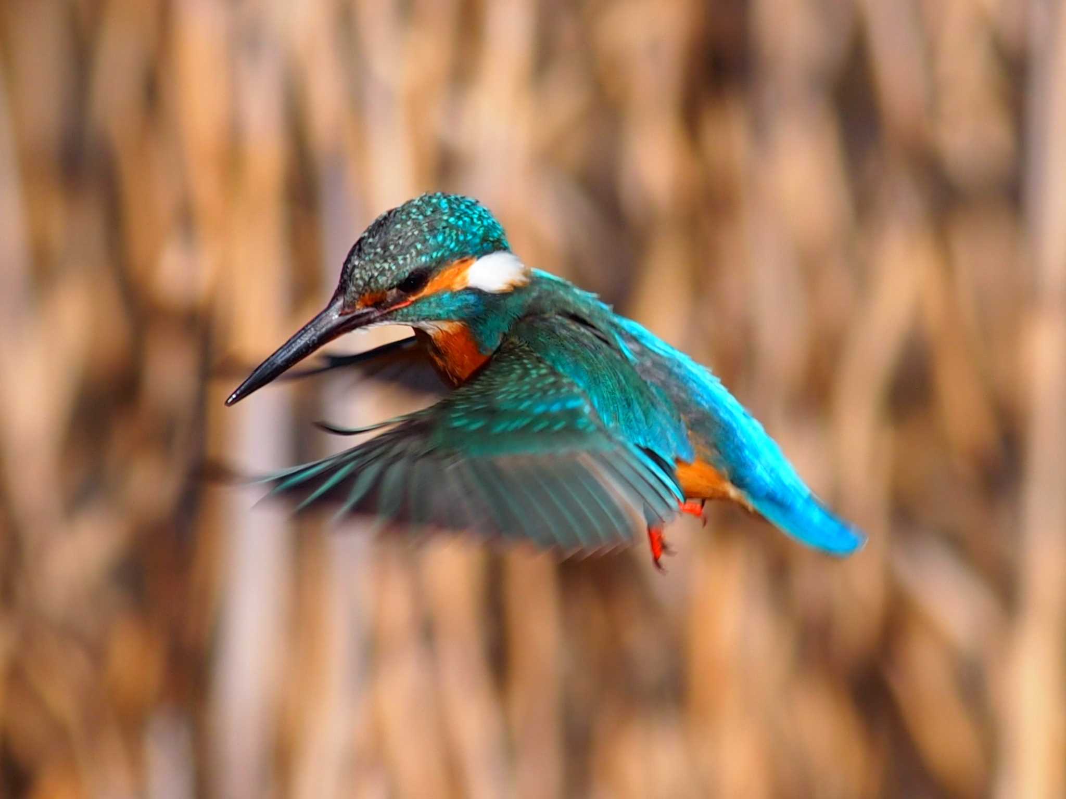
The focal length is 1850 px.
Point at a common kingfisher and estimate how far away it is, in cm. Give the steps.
Pixel: (530, 406)
Endpoints: (317, 316), (860, 539)
Size in the image = √((860 − 317)² + (539 − 316)²) = 587 px
Physical size ≈ 13.3 cm
Distance from the camera = focal length × physical size / size in the image = 1850 × 13.3 / 587 = 41.9 cm
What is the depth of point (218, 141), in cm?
58.5
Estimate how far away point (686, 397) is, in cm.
46.2
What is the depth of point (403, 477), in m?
0.383
